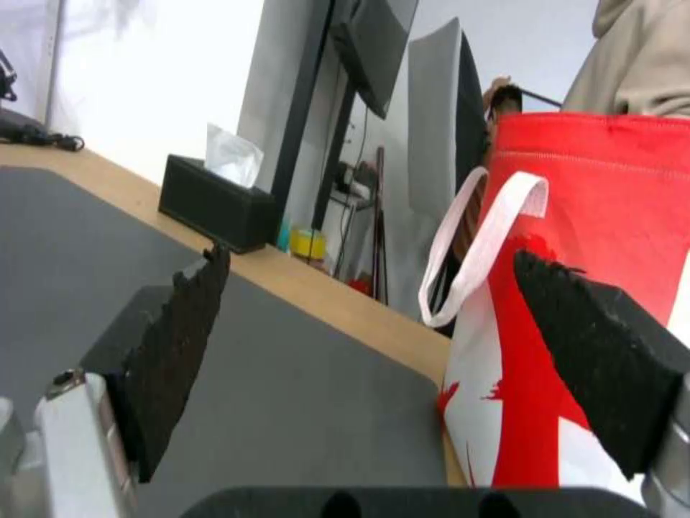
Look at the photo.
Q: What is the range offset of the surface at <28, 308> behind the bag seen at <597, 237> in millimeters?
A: Roughly 128 mm
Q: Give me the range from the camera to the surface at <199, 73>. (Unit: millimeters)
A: Roughly 868 mm
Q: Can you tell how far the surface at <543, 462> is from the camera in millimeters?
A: Roughly 245 mm
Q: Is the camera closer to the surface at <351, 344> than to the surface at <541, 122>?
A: No
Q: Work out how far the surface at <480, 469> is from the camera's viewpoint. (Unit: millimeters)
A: Roughly 301 mm
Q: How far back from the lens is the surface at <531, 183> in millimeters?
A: Roughly 249 mm
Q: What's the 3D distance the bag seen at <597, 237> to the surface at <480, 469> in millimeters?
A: Roughly 171 mm
